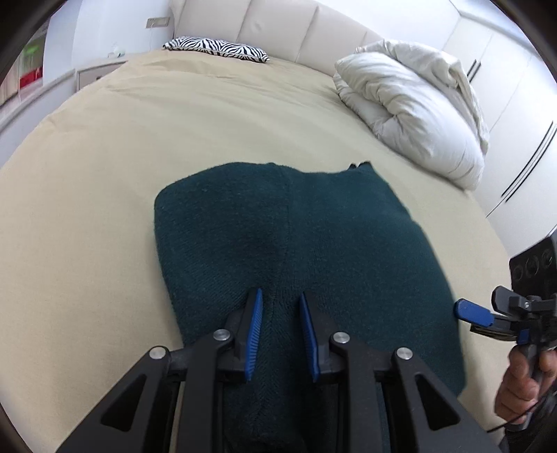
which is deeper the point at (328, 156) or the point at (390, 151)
point at (390, 151)
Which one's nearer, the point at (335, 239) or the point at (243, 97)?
point at (335, 239)
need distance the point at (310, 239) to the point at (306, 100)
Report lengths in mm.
530
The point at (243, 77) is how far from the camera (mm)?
470
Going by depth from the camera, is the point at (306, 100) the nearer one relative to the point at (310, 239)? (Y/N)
N
